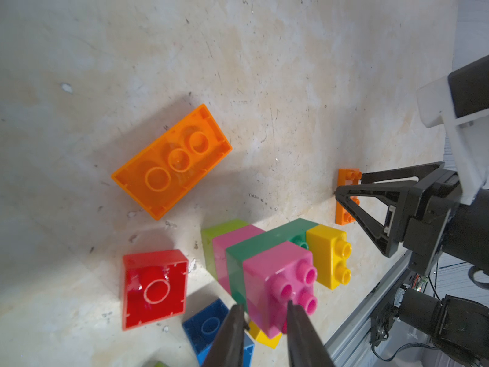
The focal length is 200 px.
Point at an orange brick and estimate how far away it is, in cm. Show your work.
Position in the image: (166, 170)
Edge pixels: (133, 198), (219, 128)
Apparent size = sqrt((219 - 133)^2 + (198 - 128)^2) = 111 px
Actual size: about 6.1 cm
Depth = focal length * actual size / apparent size = 200 * 6.1 / 111 = 11.0 cm
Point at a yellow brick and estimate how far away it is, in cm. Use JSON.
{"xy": [329, 246], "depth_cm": 11.6}
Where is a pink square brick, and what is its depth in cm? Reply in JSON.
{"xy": [280, 273], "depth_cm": 9.1}
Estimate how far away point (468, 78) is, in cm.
13.2
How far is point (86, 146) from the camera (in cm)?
10.2
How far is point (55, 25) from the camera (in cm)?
9.1
